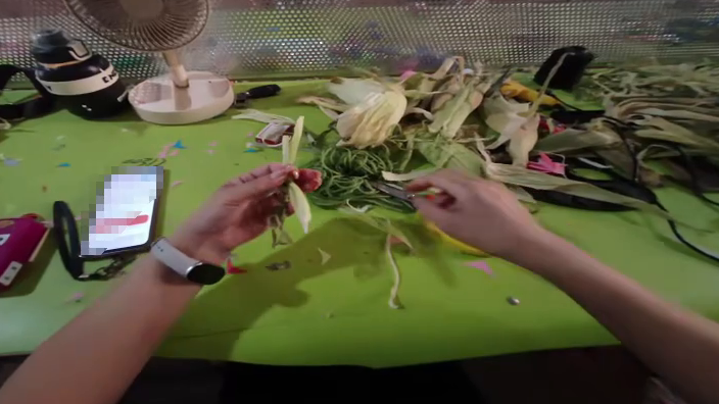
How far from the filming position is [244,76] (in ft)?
2.054

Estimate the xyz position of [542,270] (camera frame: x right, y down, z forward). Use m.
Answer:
(0.138, 0.066, 0.293)

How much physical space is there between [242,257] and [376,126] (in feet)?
0.958

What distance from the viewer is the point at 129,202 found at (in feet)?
1.289

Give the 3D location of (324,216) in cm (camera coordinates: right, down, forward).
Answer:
(-4.7, 2.3, 42.0)

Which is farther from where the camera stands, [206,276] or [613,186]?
[613,186]

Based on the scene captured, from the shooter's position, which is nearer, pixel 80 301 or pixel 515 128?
pixel 80 301

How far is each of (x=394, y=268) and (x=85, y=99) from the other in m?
0.646

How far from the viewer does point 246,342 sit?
320 millimetres

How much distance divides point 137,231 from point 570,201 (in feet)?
1.831

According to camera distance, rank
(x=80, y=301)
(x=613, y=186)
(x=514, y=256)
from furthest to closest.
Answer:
1. (x=613, y=186)
2. (x=80, y=301)
3. (x=514, y=256)

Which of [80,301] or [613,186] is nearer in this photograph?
[80,301]

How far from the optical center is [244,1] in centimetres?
105.0

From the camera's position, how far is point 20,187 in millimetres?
393

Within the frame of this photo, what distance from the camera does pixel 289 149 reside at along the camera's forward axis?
278 millimetres

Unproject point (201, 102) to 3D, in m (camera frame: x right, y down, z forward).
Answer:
(-0.285, -0.233, 0.511)

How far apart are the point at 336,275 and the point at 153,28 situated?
0.530 m

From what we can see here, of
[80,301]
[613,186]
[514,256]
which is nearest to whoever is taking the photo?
[514,256]

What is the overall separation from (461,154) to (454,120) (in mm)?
83

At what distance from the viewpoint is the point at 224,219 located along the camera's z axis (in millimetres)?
279

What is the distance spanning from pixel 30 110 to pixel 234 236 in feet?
1.910

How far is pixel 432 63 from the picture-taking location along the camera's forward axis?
2.337 feet

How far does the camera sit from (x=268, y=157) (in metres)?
0.483
